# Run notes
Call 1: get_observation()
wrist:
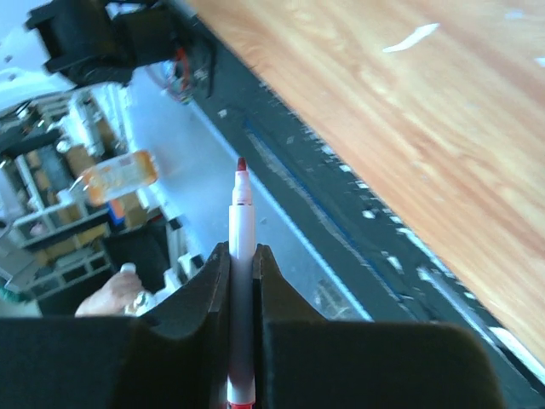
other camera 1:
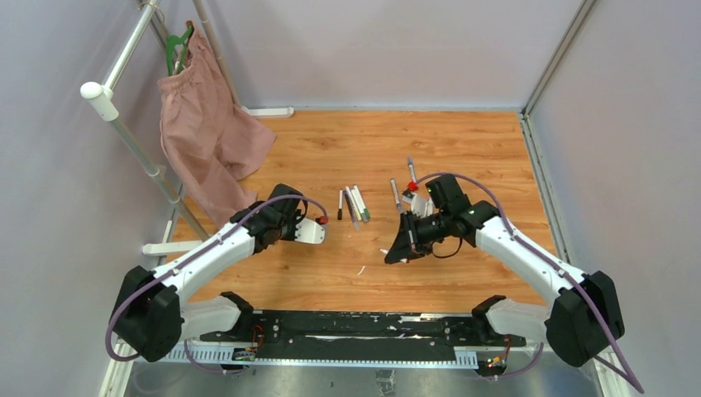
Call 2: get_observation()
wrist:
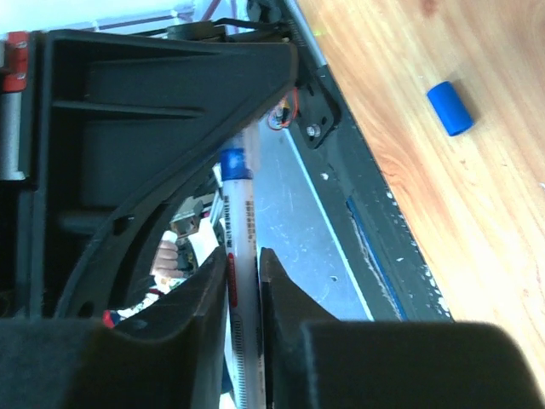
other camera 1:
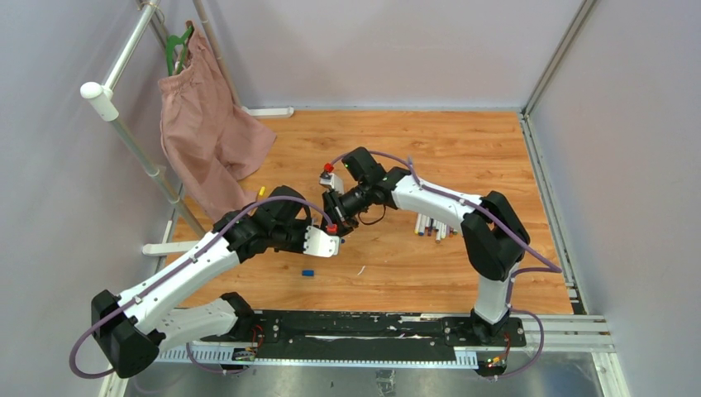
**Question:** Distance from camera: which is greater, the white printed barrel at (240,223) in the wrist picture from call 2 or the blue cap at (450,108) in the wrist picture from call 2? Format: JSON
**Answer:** {"result": "blue cap"}

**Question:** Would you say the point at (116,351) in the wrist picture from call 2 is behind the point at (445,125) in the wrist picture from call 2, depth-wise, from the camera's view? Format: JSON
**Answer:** {"result": false}

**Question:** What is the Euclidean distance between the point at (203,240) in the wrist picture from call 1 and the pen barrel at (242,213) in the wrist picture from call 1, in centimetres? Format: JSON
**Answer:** {"result_cm": 61.5}

